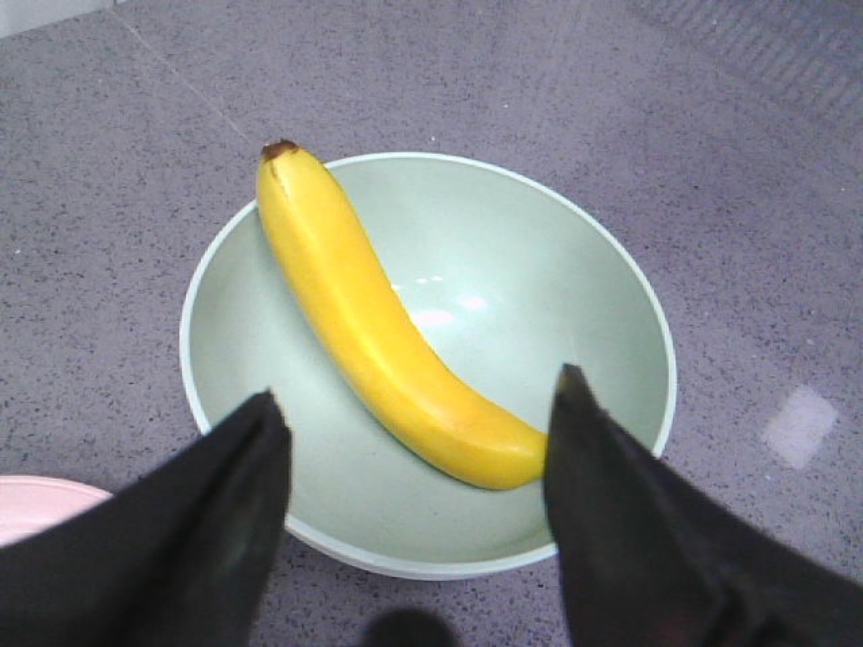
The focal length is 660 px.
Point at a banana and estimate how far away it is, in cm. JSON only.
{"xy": [472, 438], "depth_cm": 28.8}
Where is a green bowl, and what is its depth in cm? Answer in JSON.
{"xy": [510, 279], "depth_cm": 34.8}
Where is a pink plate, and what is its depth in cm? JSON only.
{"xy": [34, 502], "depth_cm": 27.3}
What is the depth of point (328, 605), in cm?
28.5
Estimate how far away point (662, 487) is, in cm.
8.6
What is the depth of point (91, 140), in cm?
43.7
